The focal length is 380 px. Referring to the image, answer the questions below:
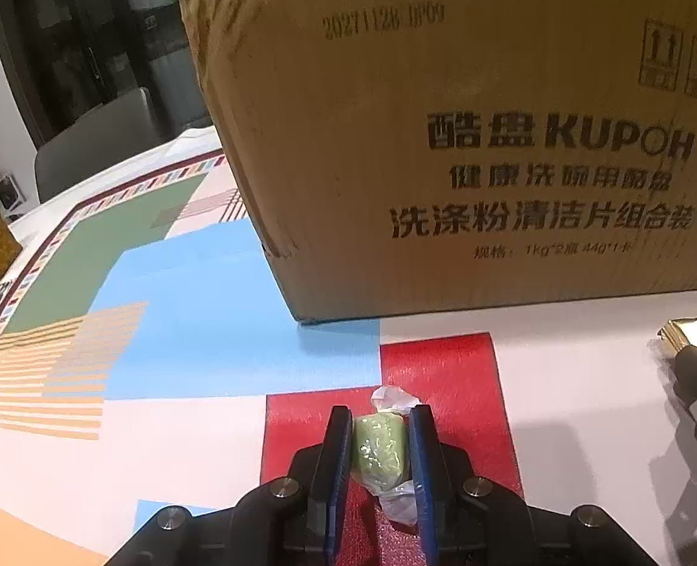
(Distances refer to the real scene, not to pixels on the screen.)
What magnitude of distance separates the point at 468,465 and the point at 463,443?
1.59 inches

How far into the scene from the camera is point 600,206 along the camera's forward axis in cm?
11.6

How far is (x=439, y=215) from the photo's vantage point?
5.05 inches

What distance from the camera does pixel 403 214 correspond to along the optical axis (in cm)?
12.9

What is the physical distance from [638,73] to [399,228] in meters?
0.10

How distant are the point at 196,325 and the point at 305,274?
0.08m

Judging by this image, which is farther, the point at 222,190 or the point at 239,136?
the point at 222,190

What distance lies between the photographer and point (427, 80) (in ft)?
0.31

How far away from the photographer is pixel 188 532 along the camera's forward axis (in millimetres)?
61

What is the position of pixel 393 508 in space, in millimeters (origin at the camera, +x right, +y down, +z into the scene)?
(13, 69, 100)

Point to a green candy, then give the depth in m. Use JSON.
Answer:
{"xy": [378, 451], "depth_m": 0.107}

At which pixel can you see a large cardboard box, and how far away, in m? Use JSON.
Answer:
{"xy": [482, 139], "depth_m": 0.106}

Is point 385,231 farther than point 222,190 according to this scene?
No

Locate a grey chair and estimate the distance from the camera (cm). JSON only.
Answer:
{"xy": [92, 145], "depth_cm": 62.0}

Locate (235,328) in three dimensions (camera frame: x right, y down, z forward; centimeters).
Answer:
(-5.9, 2.3, 18.8)

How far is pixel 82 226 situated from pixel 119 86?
1.33 meters

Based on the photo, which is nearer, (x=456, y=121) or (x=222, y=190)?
(x=456, y=121)

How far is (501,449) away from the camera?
11.6 cm

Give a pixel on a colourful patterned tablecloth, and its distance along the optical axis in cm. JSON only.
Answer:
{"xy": [171, 322], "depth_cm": 20.4}

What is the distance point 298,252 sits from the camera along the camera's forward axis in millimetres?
145

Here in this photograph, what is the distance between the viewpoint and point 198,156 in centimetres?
43.0
